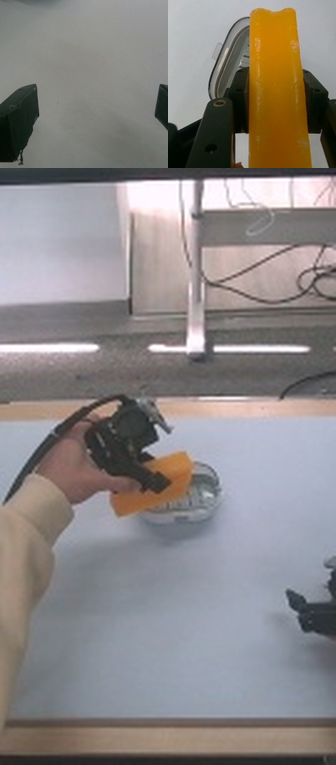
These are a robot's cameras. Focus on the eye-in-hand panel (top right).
Input: distance from camera to the orange slab at <276, 91>?
A. 0.042 m
B. 0.010 m
C. 0.020 m
D. 0.087 m
Output: D
Input: For the log: distance between the orange slab at <276, 91> and the surface at <294, 8>?
A. 0.311 m
B. 0.212 m
Output: B
Input: Checking: how far is the surface at <193, 35> from my camera right now?
A. 0.259 m
B. 0.120 m
C. 0.562 m
D. 0.055 m
Output: A
Input: Answer this for the image: the surface at <194, 41> closer to the camera than the surface at <225, 110>?
A. No
B. Yes
Output: A
